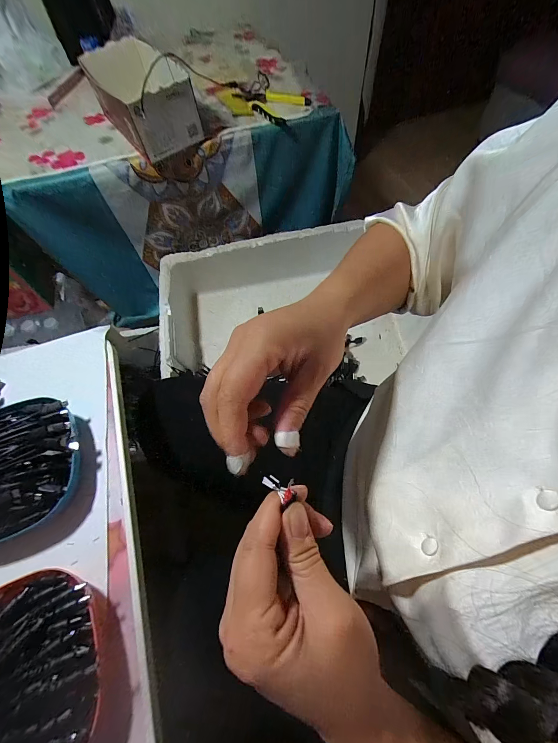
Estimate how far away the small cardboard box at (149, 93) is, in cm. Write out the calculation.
Edge pixels: (118, 40), (174, 156)
True span ≈ 25.1 cm
Apparent span = √((174 − 118)² + (156 − 40)²) = 129 px
Focal length ≈ 310 px
Depth = focal length × true span ÷ apparent span = 310 × 25.1 ÷ 129 = 60.3 cm
